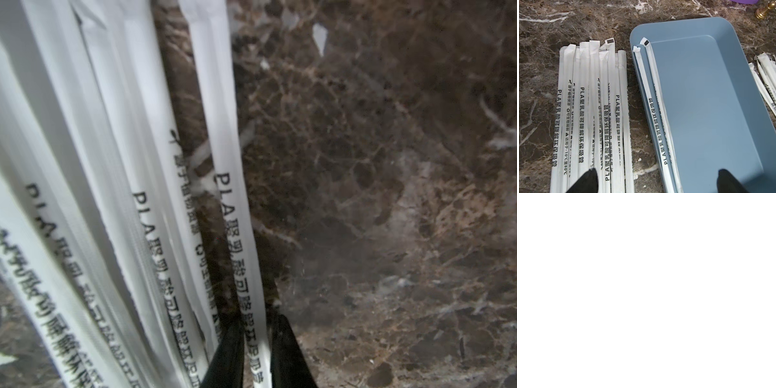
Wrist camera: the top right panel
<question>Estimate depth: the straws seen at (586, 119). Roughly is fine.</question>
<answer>227 millimetres</answer>
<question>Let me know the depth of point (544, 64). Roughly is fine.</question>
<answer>238 millimetres</answer>
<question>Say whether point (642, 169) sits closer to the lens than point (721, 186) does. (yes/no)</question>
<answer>no</answer>
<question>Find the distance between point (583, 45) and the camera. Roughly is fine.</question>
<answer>243 millimetres</answer>
